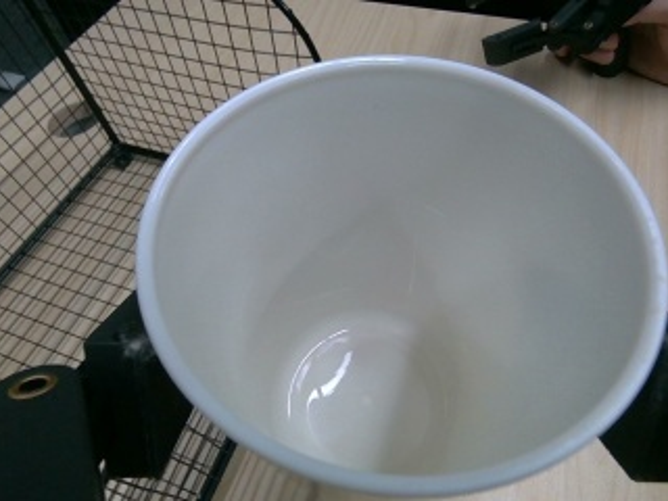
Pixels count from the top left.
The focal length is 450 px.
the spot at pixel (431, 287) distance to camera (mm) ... 109
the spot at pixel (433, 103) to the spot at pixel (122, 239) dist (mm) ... 306
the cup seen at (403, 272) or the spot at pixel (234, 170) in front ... spot at pixel (234, 170)
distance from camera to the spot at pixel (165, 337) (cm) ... 5.0
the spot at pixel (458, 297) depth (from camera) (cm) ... 10.0
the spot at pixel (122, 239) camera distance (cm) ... 32.8
